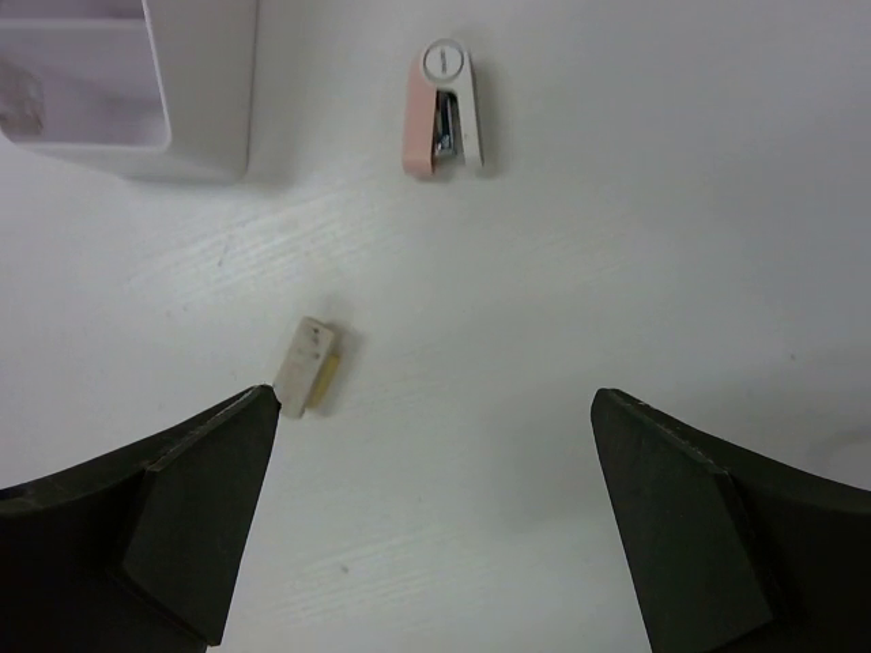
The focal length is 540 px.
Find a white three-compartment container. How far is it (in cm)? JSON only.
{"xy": [125, 87], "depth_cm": 28.7}
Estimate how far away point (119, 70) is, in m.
0.27
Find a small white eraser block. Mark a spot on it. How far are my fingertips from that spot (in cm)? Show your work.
Where the fingertips would meet: at (430, 399), depth ~ 14.9 cm
Small white eraser block: at (313, 346), depth ~ 28.9 cm
Ahead = object depth - fingertip depth = 28.9 - 14.9 = 14.0 cm
Right of the fingertips ~ -6.3 cm
Down from the fingertips ~ -0.9 cm
Straight-line distance = sqrt(ahead**2 + right**2 + down**2) = sqrt(14.0**2 + (-6.3)**2 + (-0.9)**2) = 15.4 cm
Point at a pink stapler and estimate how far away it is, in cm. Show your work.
Location: (440, 108)
Edge pixels: (430, 45), (443, 161)
Size in the image = sqrt((443 - 430)**2 + (161 - 45)**2) = 117 px
Real size ~ 6.1 cm
Distance from the camera = focal length * real size / size in the image = 540 * 6.1 / 117 = 28.2 cm
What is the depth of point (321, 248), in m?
0.31
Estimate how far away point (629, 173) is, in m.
0.28
